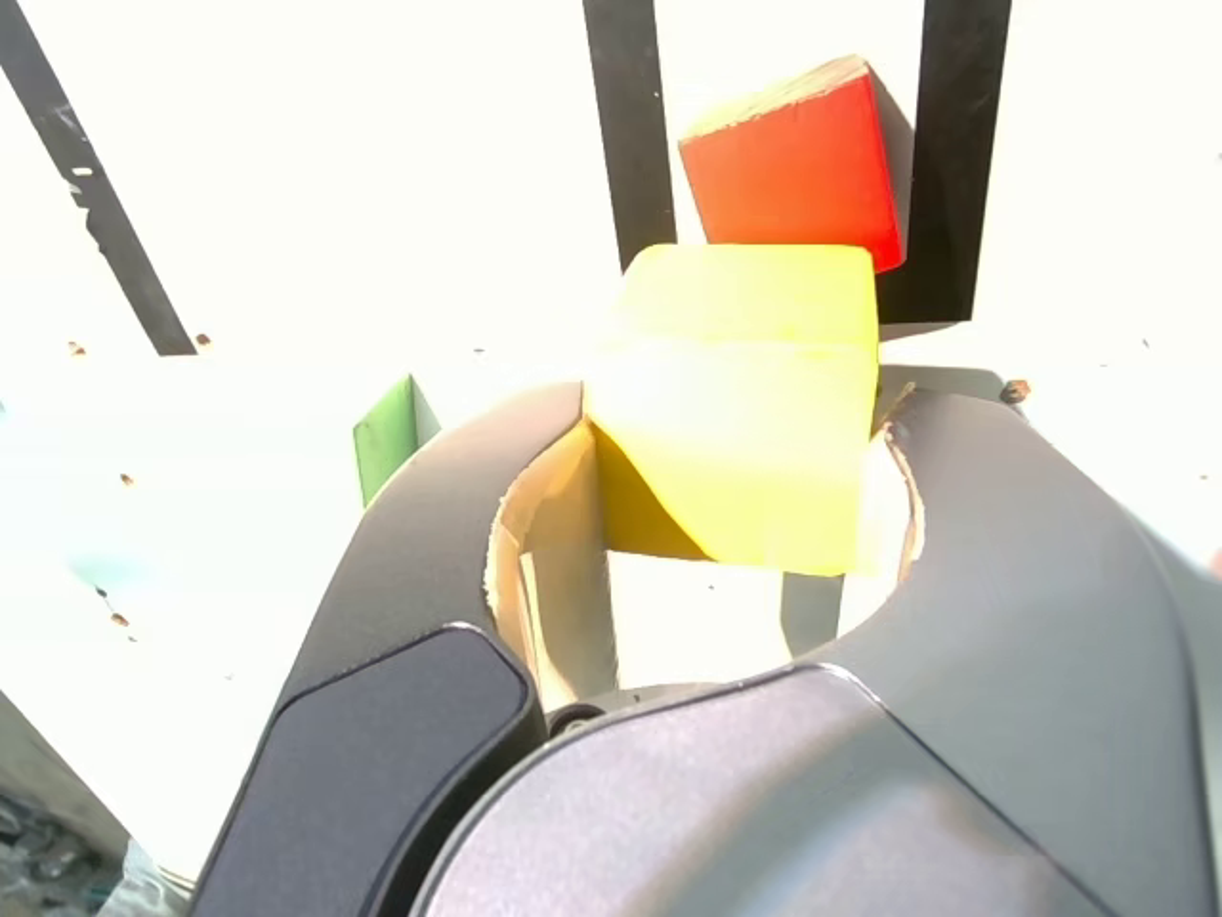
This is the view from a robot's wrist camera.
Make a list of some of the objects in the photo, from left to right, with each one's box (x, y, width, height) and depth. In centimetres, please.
green block: [353, 376, 65, 130]; 25.2 cm
red block: [680, 55, 223, 216]; 15.2 cm

